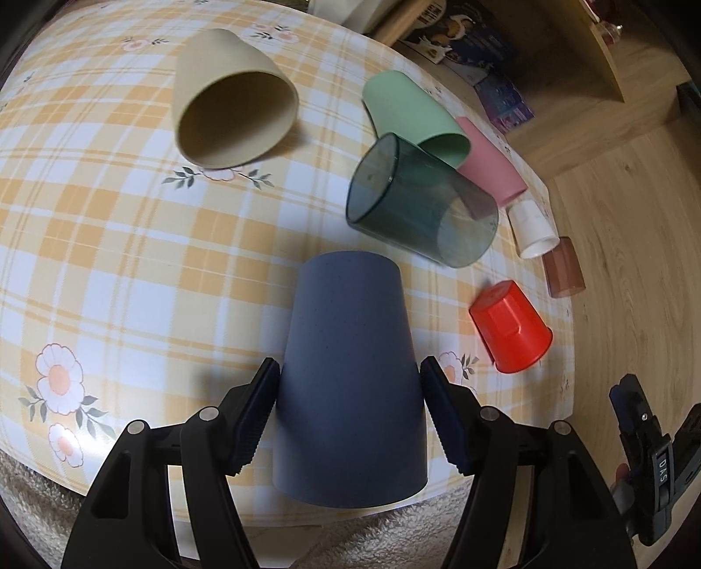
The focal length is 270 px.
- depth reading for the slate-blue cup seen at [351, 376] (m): 0.087
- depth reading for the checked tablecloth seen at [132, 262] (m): 0.109
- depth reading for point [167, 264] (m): 0.120
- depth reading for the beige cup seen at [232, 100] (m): 0.136
